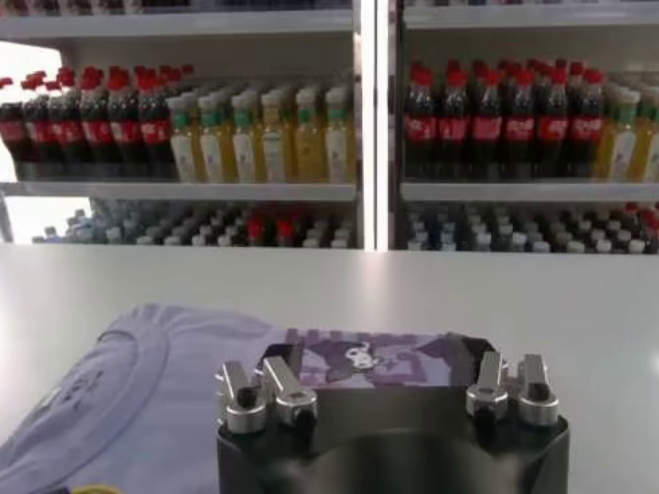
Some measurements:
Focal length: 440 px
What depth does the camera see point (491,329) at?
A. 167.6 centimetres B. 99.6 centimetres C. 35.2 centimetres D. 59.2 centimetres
C

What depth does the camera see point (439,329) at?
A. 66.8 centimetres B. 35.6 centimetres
B

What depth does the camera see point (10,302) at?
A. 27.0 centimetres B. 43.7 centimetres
B

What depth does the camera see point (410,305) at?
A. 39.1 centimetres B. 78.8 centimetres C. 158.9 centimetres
A

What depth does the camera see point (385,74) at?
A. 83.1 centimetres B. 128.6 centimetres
A

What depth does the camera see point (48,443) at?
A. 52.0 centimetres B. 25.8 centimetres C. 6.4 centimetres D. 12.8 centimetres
B

